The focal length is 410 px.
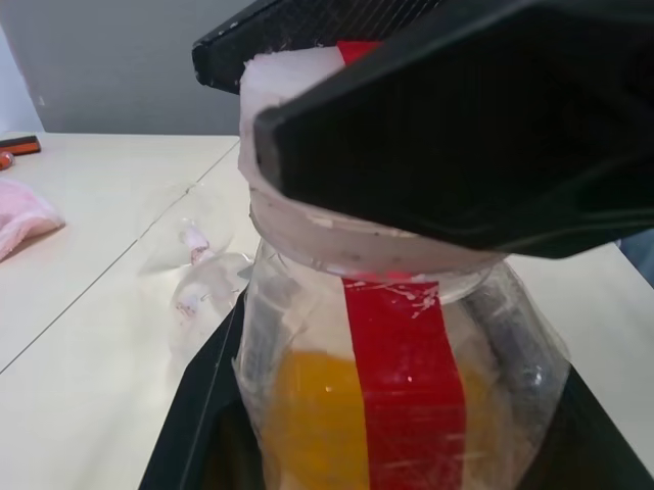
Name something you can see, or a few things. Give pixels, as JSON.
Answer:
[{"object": "wine glass", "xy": [199, 268]}, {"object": "drink", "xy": [312, 420]}]

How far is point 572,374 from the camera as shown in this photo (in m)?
0.07

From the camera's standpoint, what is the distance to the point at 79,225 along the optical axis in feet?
1.23

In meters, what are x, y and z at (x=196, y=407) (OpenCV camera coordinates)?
(-0.019, 0.024, 0.059)

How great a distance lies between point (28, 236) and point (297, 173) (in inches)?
15.22

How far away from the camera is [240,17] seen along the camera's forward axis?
0.221 feet

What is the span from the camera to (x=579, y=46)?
1.84 inches

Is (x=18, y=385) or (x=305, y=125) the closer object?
(x=305, y=125)

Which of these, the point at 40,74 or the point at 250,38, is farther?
the point at 40,74

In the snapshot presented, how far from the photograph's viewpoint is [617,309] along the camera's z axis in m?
0.26

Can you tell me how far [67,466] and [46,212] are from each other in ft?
0.84

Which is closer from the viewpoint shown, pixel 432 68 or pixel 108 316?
pixel 432 68

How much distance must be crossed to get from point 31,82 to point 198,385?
827mm

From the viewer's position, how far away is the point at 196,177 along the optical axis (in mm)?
459

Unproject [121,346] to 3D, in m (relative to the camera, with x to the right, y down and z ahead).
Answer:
(-0.126, 0.060, 0.244)

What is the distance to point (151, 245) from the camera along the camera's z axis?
0.34 meters

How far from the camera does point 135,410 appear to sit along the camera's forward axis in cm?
20.5

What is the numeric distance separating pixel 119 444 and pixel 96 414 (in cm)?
2.5
